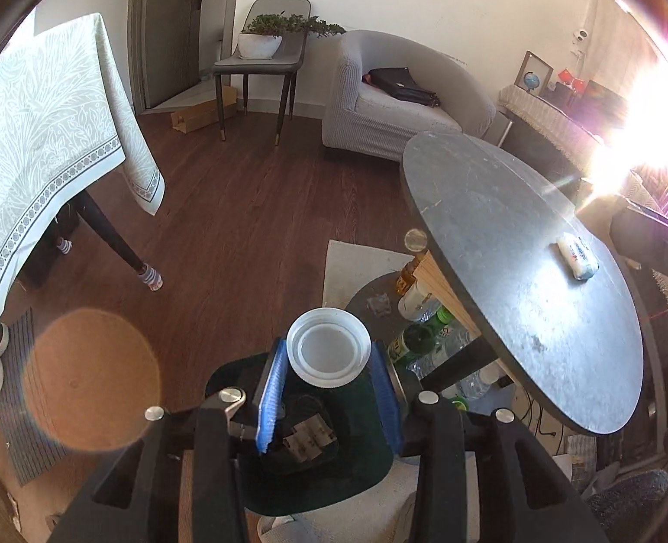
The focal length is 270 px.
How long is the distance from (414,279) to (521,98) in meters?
1.47

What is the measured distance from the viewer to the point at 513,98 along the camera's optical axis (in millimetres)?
1089

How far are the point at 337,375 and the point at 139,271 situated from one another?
0.69 m

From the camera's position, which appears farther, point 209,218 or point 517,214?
point 209,218

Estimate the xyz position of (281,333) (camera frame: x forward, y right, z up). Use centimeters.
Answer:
(65.1, -13.3, -15.7)

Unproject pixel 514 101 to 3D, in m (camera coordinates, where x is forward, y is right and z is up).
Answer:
(1.087, 1.098, 1.035)

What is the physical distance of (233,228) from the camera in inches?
32.82

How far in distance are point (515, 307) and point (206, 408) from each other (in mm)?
192

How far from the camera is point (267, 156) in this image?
3.704 ft

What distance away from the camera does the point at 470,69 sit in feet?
3.62

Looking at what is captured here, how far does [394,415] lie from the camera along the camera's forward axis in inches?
3.05

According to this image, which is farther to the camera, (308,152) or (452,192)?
(308,152)

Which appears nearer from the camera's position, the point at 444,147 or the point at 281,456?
the point at 444,147

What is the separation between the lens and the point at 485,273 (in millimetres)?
170

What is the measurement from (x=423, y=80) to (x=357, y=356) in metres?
1.51

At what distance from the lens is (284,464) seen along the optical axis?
447mm

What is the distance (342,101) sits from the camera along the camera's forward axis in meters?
0.89

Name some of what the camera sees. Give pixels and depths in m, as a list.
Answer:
- dark bin [365,468]: 0.316 m
- round white plastic lid [328,353]: 0.123 m
- round table [525,260]: 0.194 m
